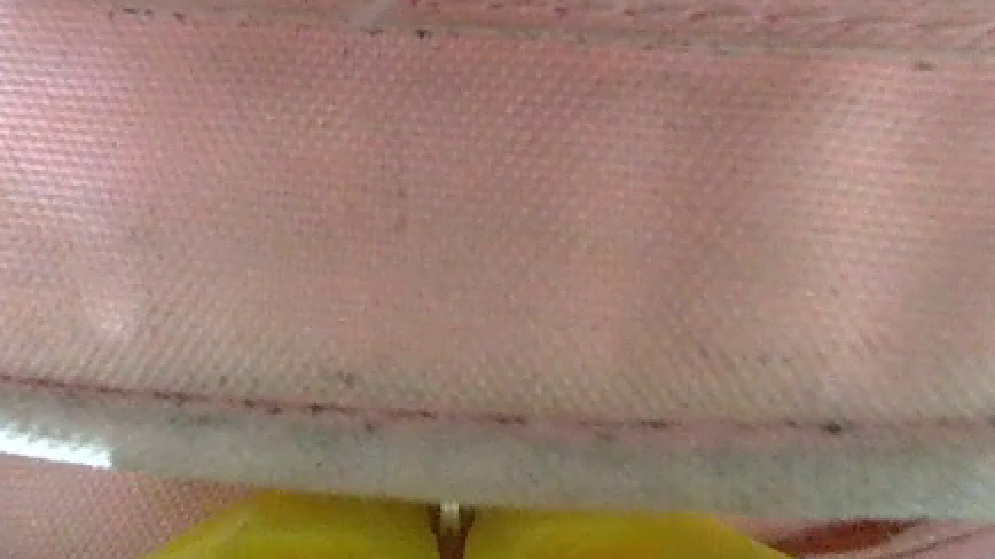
Need to align with the student bag at (441, 175): what's my horizontal and vertical correction? Measure in millimeters. Just the number. Count right and down as positive. (-2, -40)
